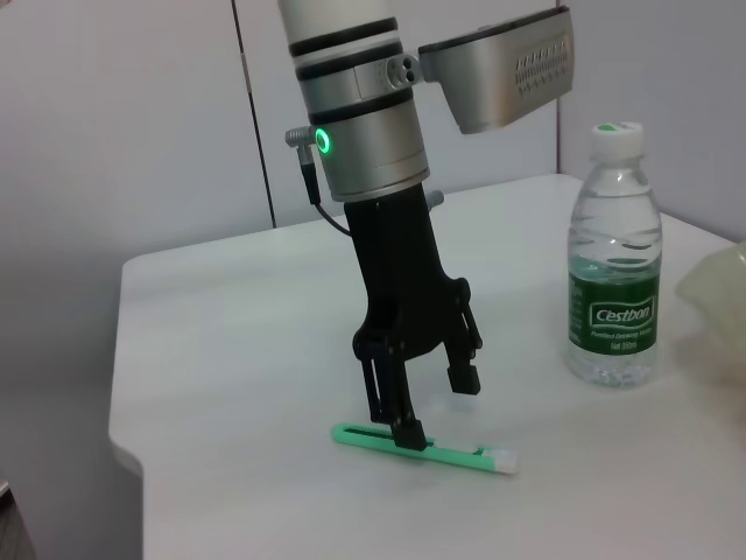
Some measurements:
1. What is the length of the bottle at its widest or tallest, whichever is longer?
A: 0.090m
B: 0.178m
B
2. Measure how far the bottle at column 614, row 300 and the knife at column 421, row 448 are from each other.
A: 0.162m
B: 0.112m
A
